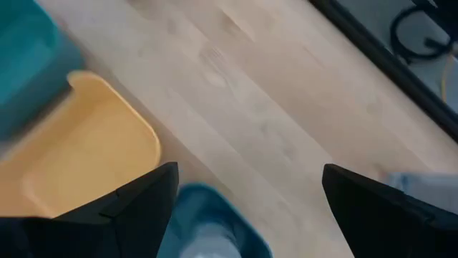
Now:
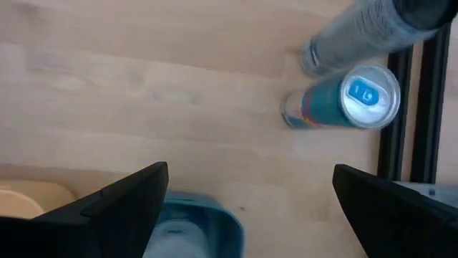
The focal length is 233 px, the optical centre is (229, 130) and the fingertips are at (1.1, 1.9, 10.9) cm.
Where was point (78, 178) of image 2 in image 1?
[173, 143]
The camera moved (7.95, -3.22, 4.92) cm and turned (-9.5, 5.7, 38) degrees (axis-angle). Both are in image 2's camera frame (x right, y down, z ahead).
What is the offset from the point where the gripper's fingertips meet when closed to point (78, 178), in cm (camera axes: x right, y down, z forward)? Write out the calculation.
Match in image 1: (173, 143)
Lens distortion: small
Without the rotation = (173, 143) rotated by (9.5, -5.7, -38) degrees = (158, 147)
Parallax in x = 158 - 78 = 80 px
Pixels from centre = 158 - 229 = -71 px
Depth = (focal length × move right - pixels from centre × move ahead) / parallax = (233 × 7.95 - (-71) × 4.92) / 80 = (1852.35 - (-349.32)) / 80 = 2201.67 / 80 = 27.5 cm
Right of the camera ≈ -18.0 cm
Down from the camera ≈ 5.7 cm
From the fingertips = (right, down, depth) - fingertips = (-18.0, 5.7, 27.5) - (1.1, 1.9, 10.9) = (-19.1, 3.8, 16.6) cm
If I closed now, would that point be between the fingertips? no
